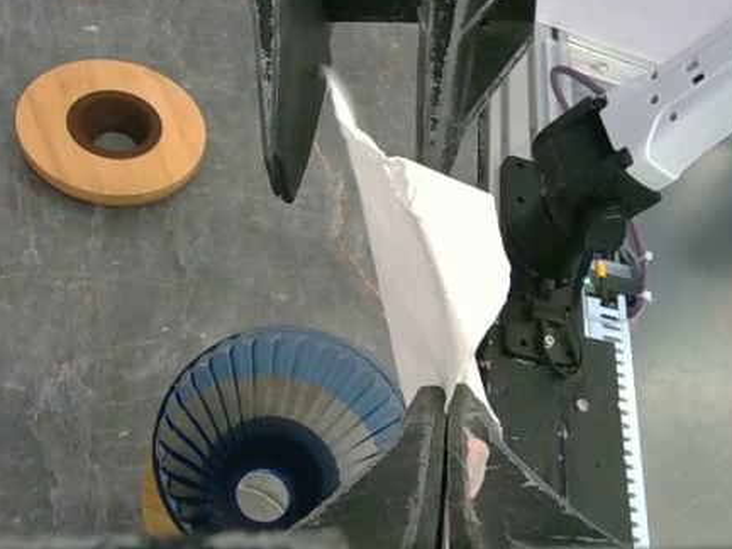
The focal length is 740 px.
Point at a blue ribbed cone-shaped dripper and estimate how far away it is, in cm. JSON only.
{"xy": [282, 410], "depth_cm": 31.4}
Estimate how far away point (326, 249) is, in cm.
54.7
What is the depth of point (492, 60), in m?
0.20
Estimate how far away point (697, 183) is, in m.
0.75
